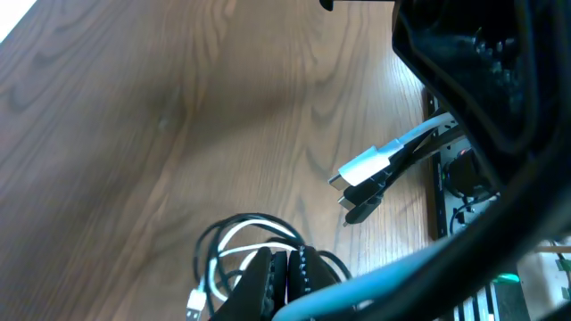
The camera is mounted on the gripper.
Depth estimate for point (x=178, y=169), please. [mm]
Roughly 418 millimeters.

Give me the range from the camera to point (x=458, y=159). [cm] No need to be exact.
Roughly 40 centimeters.

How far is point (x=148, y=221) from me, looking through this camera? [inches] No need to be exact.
Roughly 15 inches.

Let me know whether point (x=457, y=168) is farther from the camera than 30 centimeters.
Yes.

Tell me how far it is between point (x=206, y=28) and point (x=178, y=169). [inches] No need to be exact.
Roughly 11 inches.

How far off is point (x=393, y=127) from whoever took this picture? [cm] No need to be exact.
Roughly 49 centimeters.

